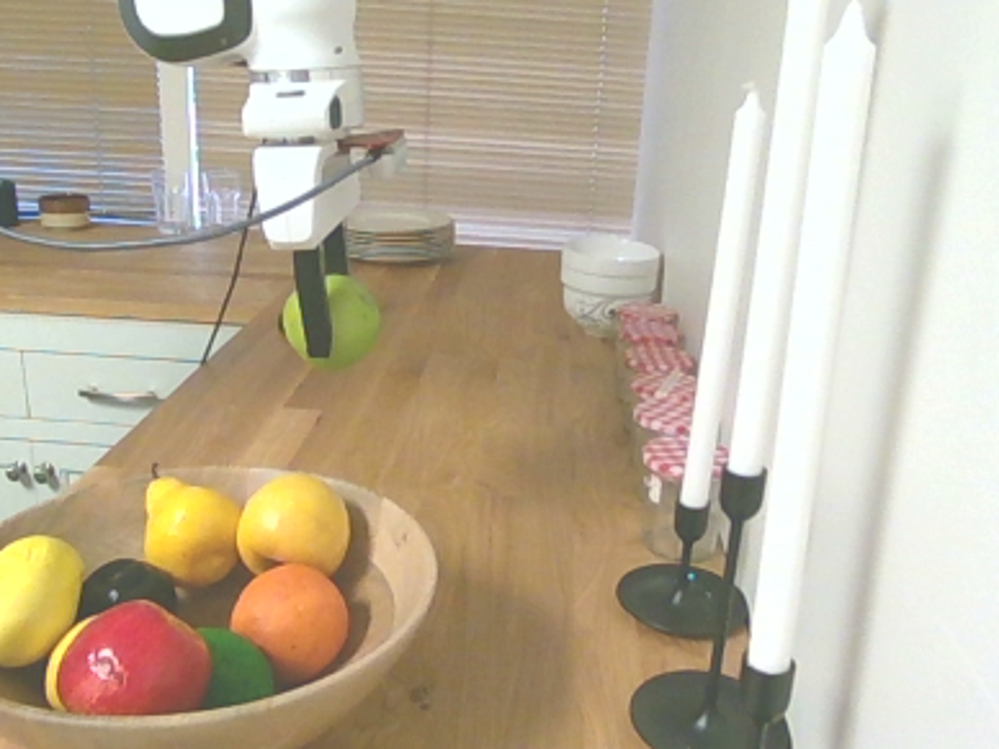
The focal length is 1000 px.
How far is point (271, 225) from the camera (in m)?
0.716
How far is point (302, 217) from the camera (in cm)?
71.3
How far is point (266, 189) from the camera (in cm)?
71.0
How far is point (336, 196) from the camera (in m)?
0.796
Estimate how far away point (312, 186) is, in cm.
70.9
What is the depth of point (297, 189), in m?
0.708
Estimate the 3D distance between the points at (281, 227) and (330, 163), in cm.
10.1
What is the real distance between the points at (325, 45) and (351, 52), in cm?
2.4
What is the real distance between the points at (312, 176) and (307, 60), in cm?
9.5
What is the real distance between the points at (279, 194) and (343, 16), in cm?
14.8
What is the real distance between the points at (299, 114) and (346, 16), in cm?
9.7
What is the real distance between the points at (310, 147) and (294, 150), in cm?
1.1
